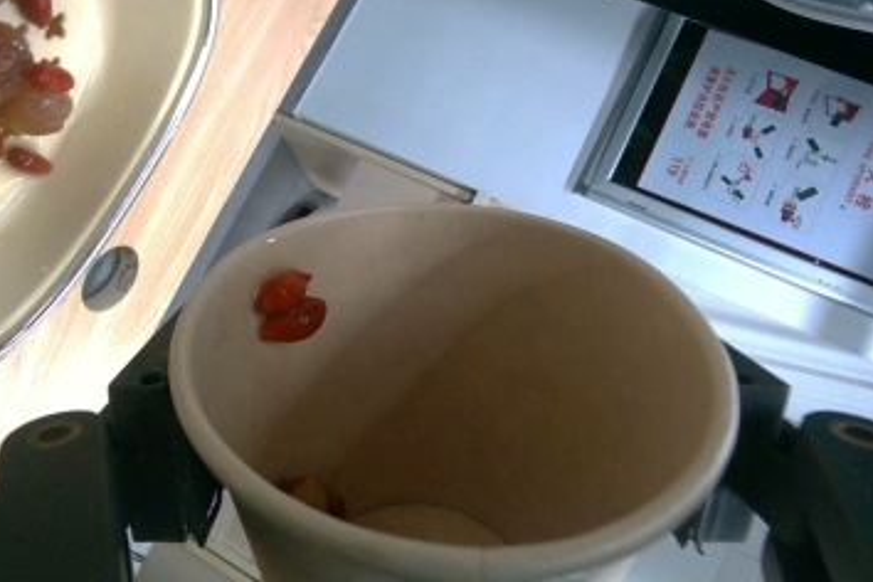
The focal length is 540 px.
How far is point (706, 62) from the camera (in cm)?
141.0
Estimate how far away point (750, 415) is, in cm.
7.1
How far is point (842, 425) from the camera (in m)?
0.064
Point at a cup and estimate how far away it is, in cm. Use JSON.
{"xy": [469, 398], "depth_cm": 13.0}
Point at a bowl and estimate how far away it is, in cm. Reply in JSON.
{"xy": [97, 223], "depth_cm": 14.8}
